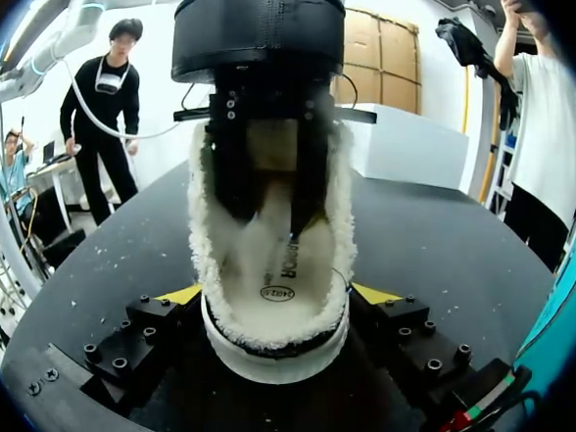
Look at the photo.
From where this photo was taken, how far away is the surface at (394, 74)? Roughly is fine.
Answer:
approximately 113 cm
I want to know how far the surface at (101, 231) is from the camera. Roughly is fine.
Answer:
approximately 16 cm
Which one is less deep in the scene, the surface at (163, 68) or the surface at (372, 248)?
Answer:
the surface at (372, 248)
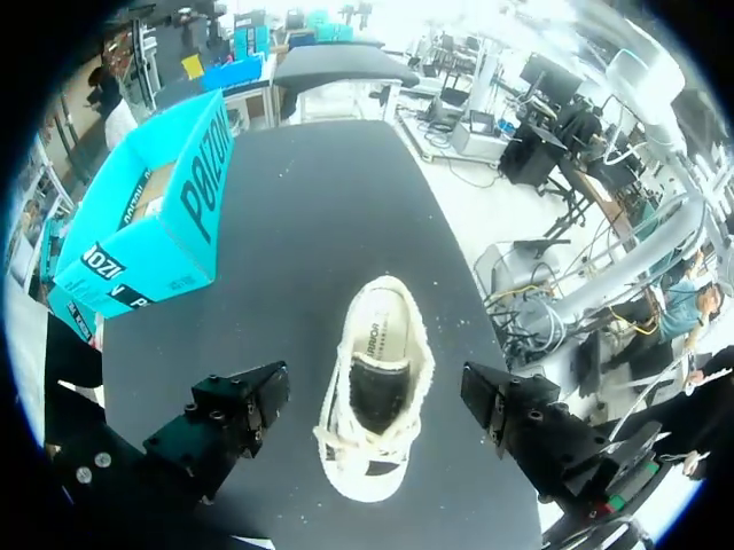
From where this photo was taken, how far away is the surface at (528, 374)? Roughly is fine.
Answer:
approximately 84 cm
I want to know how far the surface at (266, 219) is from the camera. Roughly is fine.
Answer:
approximately 35 cm
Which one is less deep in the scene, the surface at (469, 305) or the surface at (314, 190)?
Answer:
the surface at (469, 305)
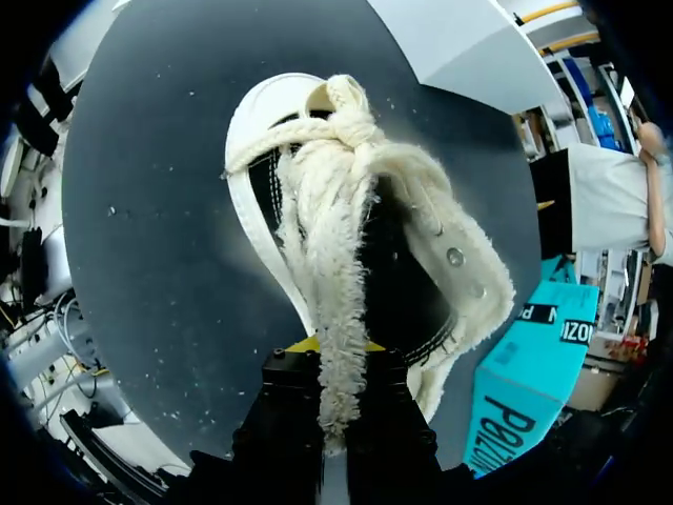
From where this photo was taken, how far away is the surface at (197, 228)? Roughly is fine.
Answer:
approximately 12 cm
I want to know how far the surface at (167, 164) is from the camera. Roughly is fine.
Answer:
approximately 11 cm
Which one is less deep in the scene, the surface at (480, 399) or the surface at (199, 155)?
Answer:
the surface at (199, 155)
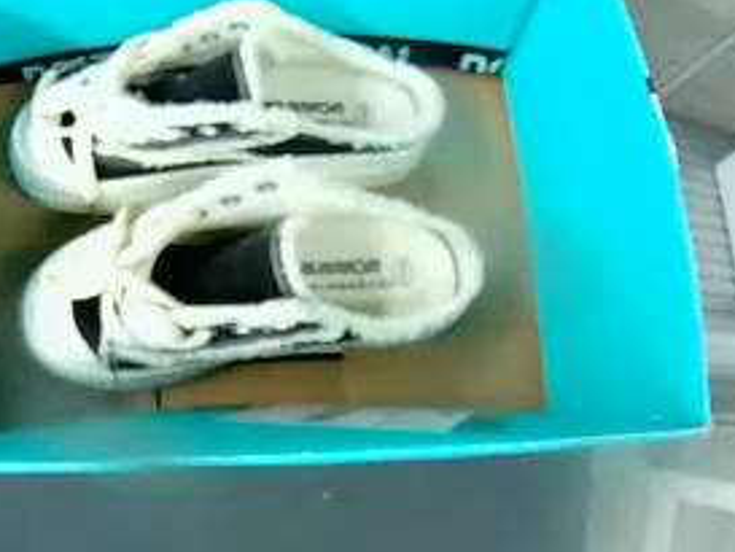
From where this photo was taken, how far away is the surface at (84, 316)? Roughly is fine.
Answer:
approximately 27 cm
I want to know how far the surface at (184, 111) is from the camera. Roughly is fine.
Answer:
approximately 26 cm
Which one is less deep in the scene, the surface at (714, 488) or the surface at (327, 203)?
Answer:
the surface at (327, 203)
